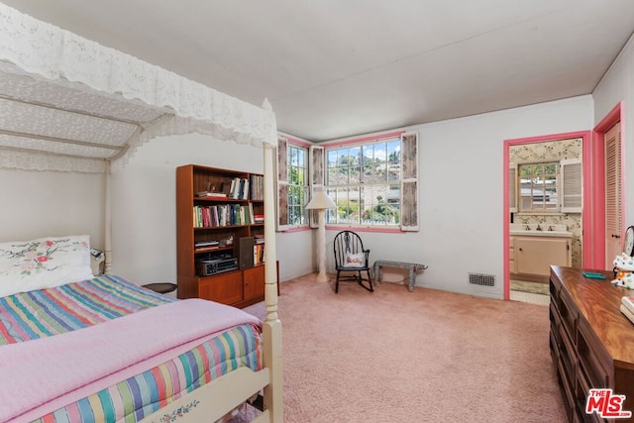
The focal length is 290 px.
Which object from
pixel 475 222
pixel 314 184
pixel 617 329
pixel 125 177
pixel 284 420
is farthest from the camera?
pixel 314 184

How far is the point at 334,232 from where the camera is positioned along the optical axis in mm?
5070

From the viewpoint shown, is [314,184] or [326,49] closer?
[326,49]

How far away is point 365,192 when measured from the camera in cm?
486

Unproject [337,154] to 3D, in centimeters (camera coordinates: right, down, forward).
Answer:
(36, -102, 511)

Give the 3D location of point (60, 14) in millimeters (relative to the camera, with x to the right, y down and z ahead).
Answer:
(-1562, -1203, 1747)

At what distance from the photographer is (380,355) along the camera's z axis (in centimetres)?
228

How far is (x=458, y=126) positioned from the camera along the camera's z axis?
3.93m

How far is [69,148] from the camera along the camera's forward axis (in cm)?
237

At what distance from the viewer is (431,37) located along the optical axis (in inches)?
81.5

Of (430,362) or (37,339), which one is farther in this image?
(430,362)

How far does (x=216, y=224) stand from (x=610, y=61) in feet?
13.1

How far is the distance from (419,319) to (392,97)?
2.42 m

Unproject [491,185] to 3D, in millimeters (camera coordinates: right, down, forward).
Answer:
(2268, -334, 3715)

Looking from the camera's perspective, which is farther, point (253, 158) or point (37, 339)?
point (253, 158)

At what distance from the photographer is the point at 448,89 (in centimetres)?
300

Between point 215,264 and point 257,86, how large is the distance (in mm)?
1890

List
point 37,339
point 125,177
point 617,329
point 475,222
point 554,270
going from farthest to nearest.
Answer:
1. point 475,222
2. point 125,177
3. point 554,270
4. point 37,339
5. point 617,329

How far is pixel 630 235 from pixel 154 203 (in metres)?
4.06

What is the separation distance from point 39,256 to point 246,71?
214 centimetres

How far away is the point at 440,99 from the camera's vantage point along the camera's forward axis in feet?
10.7

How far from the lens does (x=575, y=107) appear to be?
3.23m

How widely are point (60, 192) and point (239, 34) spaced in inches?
80.1
